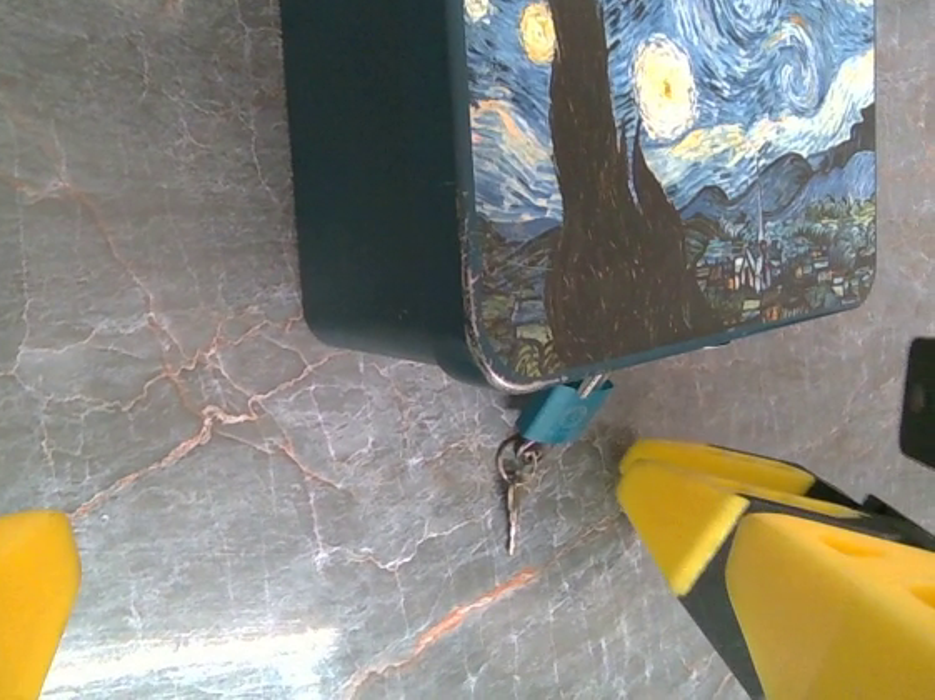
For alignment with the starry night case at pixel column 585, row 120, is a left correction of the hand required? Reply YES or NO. NO
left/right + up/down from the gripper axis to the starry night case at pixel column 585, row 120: To center the starry night case at pixel column 585, row 120 on the tool axis, the gripper moves 36 mm to the right and 47 mm up.
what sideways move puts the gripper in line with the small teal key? The off-center distance of the small teal key from the gripper centerline is 52 mm to the right.
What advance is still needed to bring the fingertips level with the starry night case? Only counting the approach direction, the starry night case is forward of the fingertip plane by 66 mm.
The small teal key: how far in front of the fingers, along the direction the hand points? Along the gripper's pointing direction, the small teal key lies ahead of the fingertips by 111 mm.
